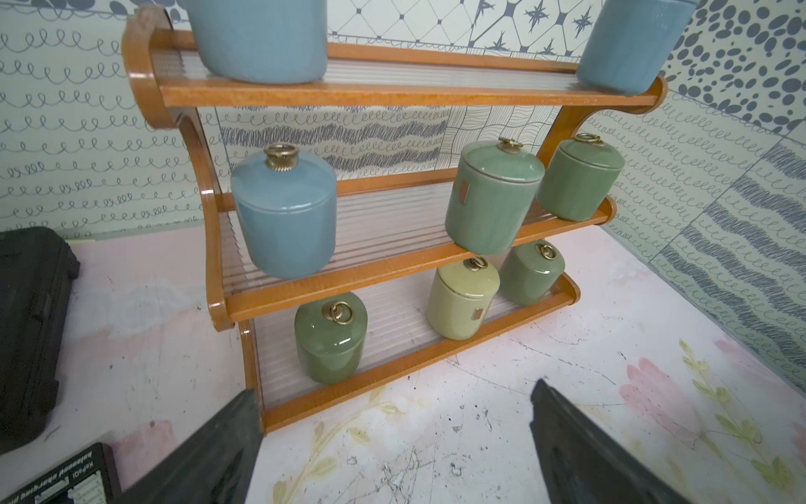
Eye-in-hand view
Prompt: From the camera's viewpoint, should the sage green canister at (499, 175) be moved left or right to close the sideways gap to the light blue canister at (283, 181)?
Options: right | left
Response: left

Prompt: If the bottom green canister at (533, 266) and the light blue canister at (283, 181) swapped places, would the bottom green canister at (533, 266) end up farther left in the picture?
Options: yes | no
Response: yes

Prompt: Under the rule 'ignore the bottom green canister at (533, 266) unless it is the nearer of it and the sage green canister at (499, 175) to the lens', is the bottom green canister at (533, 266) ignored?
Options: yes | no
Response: yes

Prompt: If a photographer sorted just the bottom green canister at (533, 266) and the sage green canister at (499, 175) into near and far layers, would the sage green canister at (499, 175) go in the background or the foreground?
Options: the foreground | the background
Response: the foreground

